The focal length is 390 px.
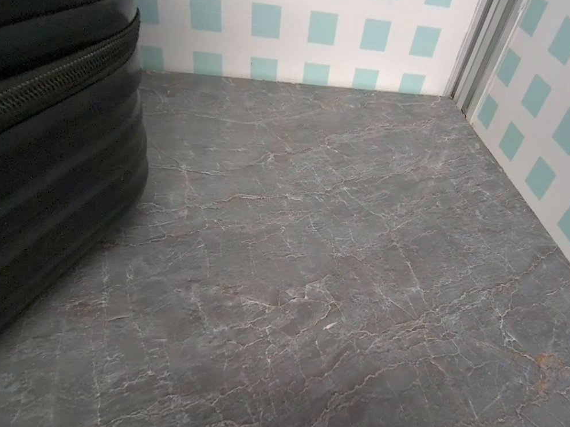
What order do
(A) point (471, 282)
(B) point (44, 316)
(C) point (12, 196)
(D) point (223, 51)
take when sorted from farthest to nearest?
(D) point (223, 51)
(A) point (471, 282)
(B) point (44, 316)
(C) point (12, 196)

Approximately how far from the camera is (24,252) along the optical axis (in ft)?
0.624

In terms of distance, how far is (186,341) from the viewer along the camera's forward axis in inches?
7.99

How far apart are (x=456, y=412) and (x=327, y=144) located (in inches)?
9.23

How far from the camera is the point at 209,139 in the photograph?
337 millimetres

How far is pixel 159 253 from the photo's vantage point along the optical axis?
244 mm

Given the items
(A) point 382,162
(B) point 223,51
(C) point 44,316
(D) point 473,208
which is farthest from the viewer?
(B) point 223,51

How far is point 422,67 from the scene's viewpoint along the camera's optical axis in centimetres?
46.4

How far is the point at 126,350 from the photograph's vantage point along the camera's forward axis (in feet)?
0.646

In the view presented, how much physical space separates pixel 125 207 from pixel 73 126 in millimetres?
67

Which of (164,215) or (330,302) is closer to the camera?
(330,302)

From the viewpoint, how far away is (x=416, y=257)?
0.865 feet

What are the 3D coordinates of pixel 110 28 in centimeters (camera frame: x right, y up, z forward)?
(-8.1, 8.0, 20.0)

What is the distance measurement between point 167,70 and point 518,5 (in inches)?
14.86

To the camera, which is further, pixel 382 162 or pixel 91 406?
pixel 382 162

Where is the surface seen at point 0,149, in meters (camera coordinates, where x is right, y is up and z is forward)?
(-0.109, 0.022, 0.163)

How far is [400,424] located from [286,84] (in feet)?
1.111

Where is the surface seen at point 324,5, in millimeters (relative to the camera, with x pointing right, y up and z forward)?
(44, 200, 422)

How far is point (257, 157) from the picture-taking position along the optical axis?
1.068ft

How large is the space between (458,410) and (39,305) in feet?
0.739

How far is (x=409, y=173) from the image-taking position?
0.337 meters

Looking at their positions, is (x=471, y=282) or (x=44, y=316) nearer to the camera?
(x=44, y=316)

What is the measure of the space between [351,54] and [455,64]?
130 millimetres
